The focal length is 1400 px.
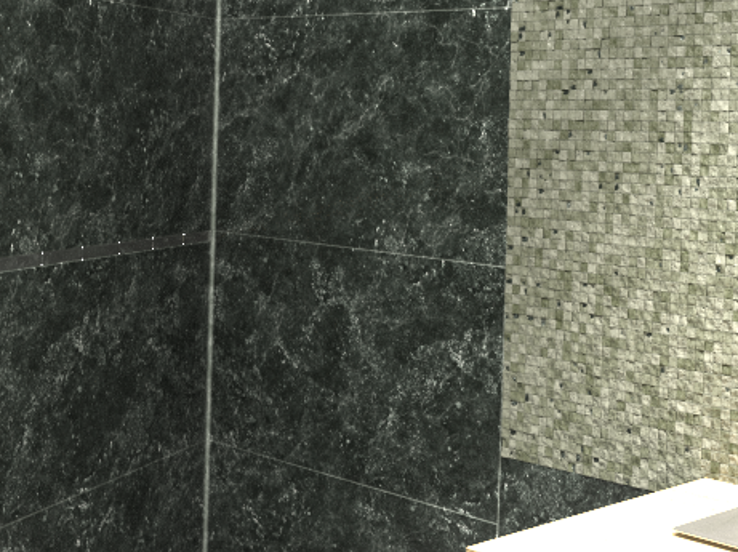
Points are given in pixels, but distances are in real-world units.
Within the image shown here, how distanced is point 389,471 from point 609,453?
657mm

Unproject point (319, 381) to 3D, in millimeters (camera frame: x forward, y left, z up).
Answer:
(3434, 115, -252)

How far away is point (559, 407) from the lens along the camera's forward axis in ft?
9.39

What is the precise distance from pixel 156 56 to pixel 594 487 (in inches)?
58.0

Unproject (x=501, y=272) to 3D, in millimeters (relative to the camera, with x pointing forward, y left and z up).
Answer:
(2966, -283, 7)

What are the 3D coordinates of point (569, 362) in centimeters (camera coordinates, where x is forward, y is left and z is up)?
(283, -41, -18)

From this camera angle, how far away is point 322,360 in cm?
342

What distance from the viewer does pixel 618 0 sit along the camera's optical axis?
2682mm

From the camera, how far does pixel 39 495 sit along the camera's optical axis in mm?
3105

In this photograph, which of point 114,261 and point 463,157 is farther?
point 114,261

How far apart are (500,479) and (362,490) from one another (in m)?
0.45

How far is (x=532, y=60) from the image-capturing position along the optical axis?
2.86 m

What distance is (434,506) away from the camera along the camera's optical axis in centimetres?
316

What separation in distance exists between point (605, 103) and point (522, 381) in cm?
62

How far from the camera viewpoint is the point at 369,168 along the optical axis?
128 inches

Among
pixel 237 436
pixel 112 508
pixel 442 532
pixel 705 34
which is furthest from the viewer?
pixel 237 436

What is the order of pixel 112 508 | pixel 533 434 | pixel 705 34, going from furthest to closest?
pixel 112 508
pixel 533 434
pixel 705 34

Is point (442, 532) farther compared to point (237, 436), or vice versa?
point (237, 436)

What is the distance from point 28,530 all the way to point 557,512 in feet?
3.64

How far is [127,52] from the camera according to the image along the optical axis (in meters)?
3.28

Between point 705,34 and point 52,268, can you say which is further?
point 52,268

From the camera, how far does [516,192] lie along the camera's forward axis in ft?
9.57

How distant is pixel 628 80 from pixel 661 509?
32.8 inches
